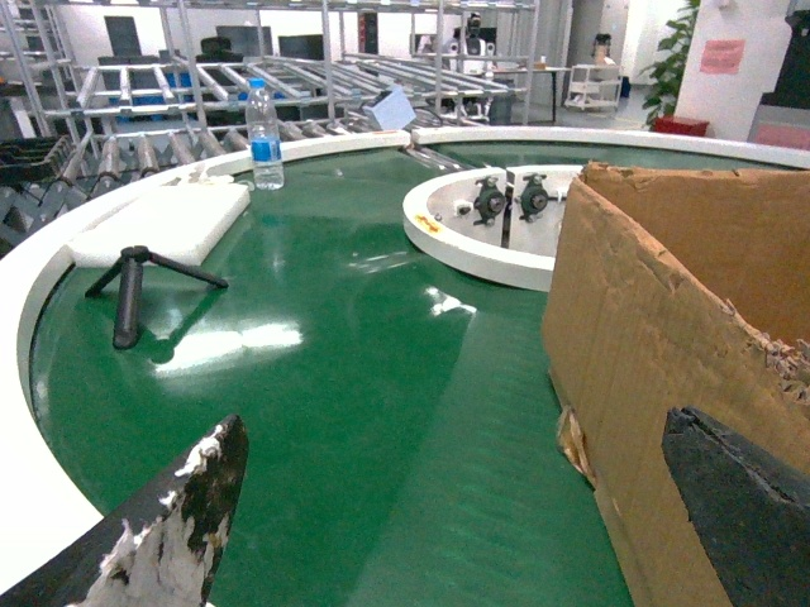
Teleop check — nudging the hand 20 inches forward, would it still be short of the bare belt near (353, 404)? no
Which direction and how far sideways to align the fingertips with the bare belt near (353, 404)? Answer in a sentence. To line the gripper up with the bare belt near (353, 404), it needs to move 6.4 centimetres to the left.
